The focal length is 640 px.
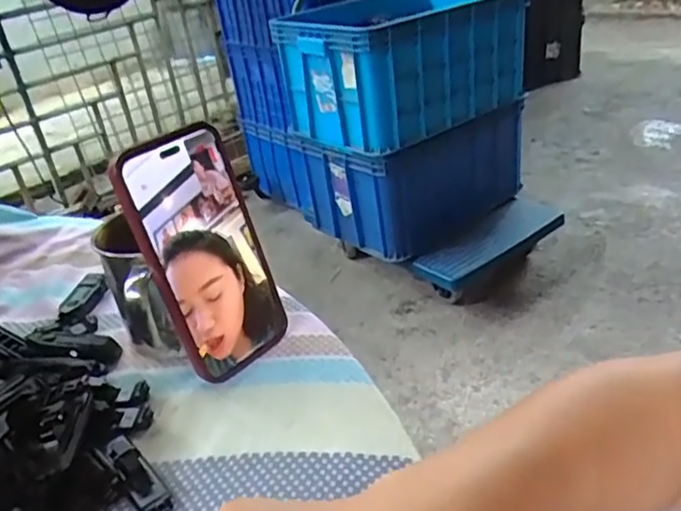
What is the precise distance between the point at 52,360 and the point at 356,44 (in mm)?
1241

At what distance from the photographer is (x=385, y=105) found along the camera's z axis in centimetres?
158.8

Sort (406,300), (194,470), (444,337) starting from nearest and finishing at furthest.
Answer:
(194,470), (444,337), (406,300)

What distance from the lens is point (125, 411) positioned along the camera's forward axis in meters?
0.403

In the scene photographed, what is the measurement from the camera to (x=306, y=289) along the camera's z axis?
188.6 centimetres

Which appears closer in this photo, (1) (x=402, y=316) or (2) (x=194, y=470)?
(2) (x=194, y=470)

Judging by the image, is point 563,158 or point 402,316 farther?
point 563,158

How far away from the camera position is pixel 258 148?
8.619 feet

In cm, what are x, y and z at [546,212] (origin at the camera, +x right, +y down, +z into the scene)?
(70.7, -14.8, 219.4)

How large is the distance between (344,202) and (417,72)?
44.4 centimetres

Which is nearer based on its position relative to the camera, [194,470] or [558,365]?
[194,470]

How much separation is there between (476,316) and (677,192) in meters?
1.165

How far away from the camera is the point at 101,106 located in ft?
8.917

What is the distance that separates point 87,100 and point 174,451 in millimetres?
2600

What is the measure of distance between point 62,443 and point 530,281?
1759 millimetres

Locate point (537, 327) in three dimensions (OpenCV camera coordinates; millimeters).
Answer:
(527, 192, 1708)

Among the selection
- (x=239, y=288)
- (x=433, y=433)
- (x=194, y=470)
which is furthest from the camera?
(x=433, y=433)

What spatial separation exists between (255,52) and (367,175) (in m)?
0.951

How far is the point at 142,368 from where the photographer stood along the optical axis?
45.2 cm

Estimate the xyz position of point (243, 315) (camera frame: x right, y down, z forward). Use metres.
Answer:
(-0.066, 0.041, 0.435)

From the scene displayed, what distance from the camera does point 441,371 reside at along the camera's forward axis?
1.606 metres

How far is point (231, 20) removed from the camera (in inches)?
94.48

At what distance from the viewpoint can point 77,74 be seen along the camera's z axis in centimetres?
261.5
